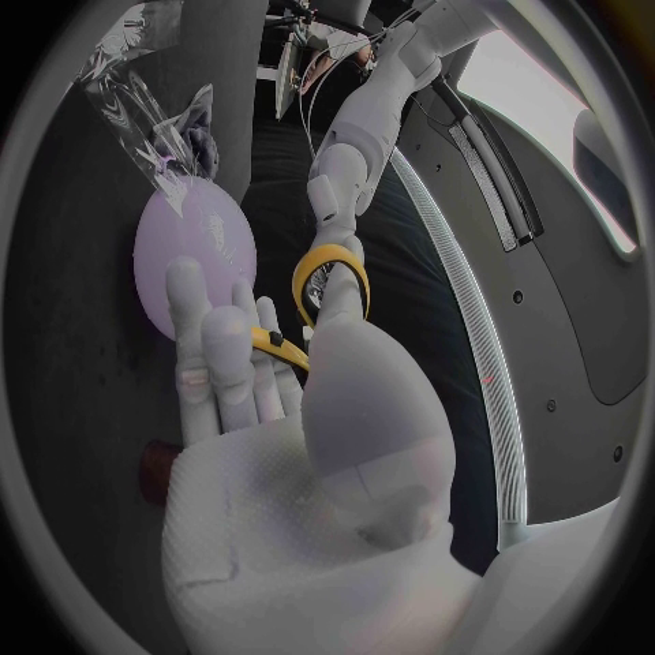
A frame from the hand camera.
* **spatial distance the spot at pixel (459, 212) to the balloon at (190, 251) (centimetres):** 195
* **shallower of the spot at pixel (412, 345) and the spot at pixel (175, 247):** spot at pixel (175, 247)
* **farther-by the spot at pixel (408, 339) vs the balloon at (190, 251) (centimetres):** 89
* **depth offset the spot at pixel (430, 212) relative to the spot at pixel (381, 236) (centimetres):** 27
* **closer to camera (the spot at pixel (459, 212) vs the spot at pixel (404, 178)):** spot at pixel (459, 212)
